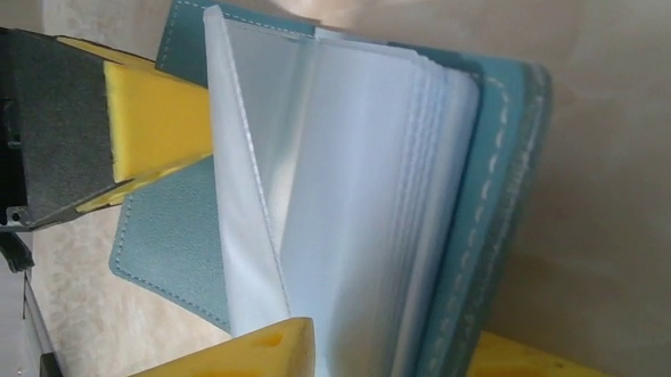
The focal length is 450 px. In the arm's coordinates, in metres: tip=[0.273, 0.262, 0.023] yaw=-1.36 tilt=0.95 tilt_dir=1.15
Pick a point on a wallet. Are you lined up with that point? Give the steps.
Wallet: pixel (168, 251)
Where the gripper would land, going straight down: (367, 339)
Gap right in the image ≈ -0.091 m
Gap up in the image ≈ 0.011 m
Image right, in the arm's axes = (cos(yaw), sin(yaw)) = (cos(-1.36), sin(-1.36)) = (0.209, -0.978)
Image up, in the arm's axes = (-sin(yaw), cos(yaw)) = (0.978, 0.209)
Move = gap right * image right + gap up * image up = -0.091 * (0.209, -0.978) + 0.011 * (0.978, 0.209) = (-0.008, 0.091) m
Target = tip + move = (0.273, 0.262) + (-0.008, 0.091) = (0.265, 0.353) m
Distance to move = sqrt((-0.008)^2 + 0.091^2) = 0.091 m
Lined up (within 0.02 m)? 0.091 >= 0.02, so no
